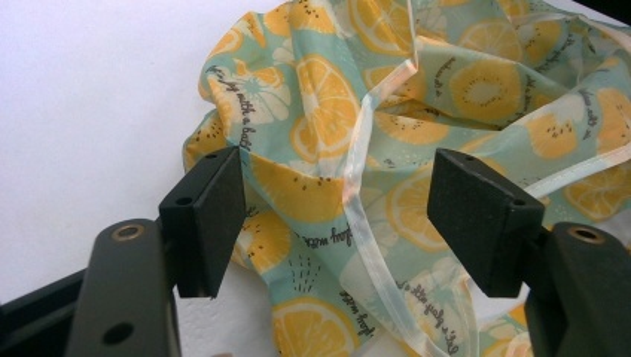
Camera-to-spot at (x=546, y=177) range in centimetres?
approximately 14.5cm
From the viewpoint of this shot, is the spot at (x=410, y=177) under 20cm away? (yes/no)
yes
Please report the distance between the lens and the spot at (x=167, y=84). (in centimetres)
approximately 24.1cm
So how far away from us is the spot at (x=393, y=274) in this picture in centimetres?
approximately 14.1cm
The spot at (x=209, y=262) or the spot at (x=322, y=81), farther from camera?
the spot at (x=322, y=81)
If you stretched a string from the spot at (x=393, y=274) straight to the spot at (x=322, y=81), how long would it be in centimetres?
approximately 9.0cm
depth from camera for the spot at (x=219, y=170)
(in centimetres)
approximately 8.9cm
